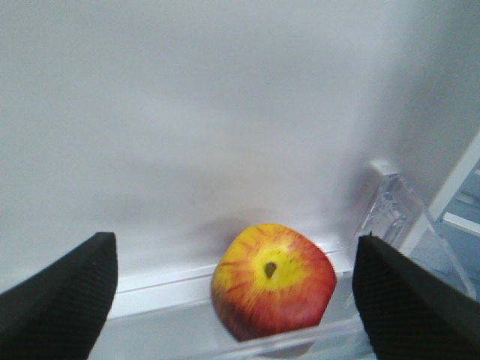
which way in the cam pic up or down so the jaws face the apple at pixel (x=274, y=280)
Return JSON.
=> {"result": "down"}
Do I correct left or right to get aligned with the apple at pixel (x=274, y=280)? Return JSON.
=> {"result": "right"}
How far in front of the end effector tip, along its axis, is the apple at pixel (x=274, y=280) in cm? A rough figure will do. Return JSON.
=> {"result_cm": 6}
